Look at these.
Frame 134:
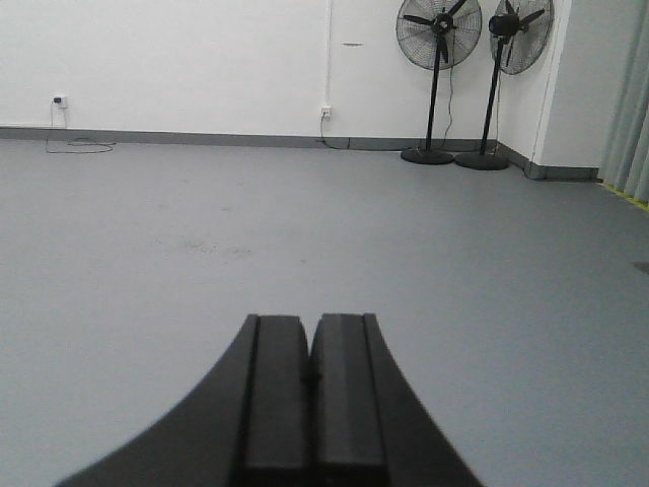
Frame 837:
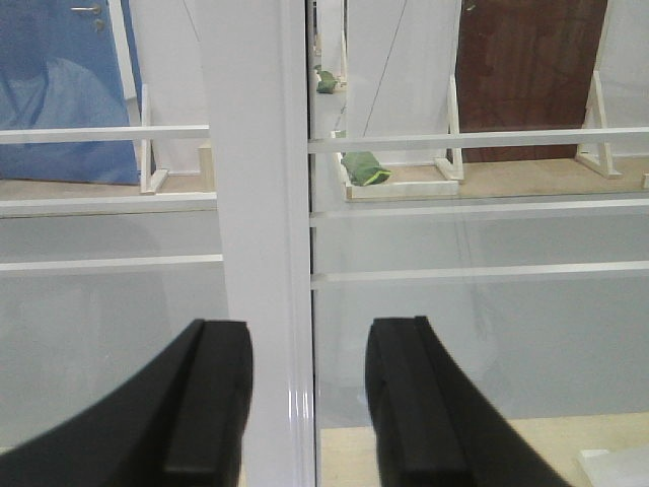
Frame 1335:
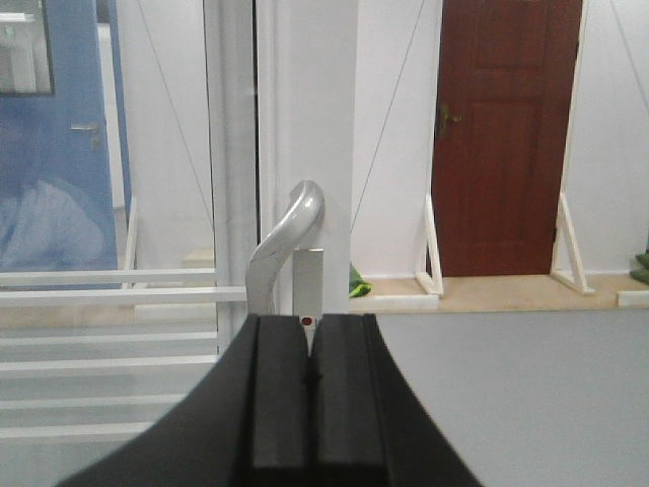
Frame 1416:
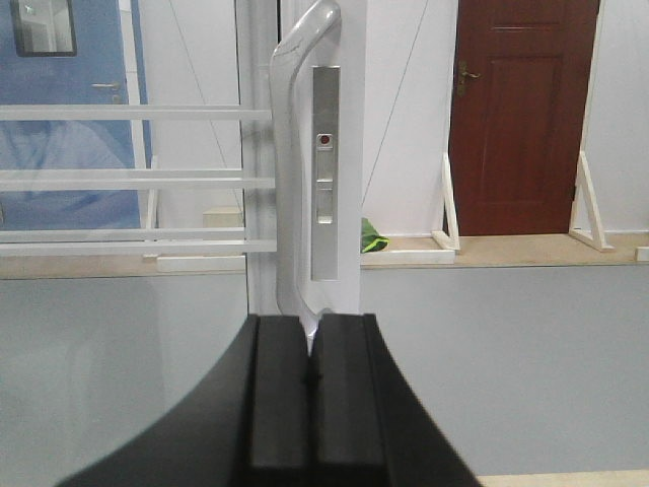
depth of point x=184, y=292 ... 0.54 m
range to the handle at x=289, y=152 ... 0.44 m
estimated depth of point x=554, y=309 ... 2.27 m
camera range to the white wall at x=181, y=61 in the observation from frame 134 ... 3.77 m
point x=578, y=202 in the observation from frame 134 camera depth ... 2.93 m
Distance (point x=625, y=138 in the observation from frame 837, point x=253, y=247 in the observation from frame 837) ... 0.34 m
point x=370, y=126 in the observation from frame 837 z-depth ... 0.44 m
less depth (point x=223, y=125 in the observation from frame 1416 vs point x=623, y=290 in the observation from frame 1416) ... point x=223, y=125 in the observation from frame 1416
